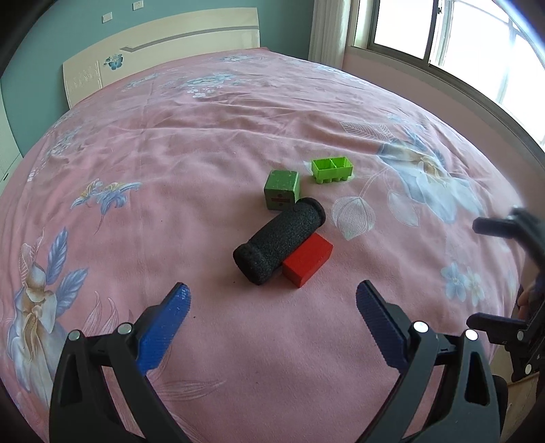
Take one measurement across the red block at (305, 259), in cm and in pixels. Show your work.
Real size ≈ 4.3 cm
Opposite edges: (287, 278), (326, 240)
Size in pixels = sqrt((326 - 287)^2 + (278 - 240)^2) = 54 px
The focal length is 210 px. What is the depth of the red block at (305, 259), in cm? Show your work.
Depth = focal length * real size / size in pixels = 210 * 4.3 / 54 = 16.7 cm
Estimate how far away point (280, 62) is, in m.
0.824
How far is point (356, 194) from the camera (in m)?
0.217
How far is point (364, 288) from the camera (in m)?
0.101
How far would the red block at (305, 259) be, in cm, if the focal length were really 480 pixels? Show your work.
Depth = focal length * real size / size in pixels = 480 * 4.3 / 54 = 38.2 cm
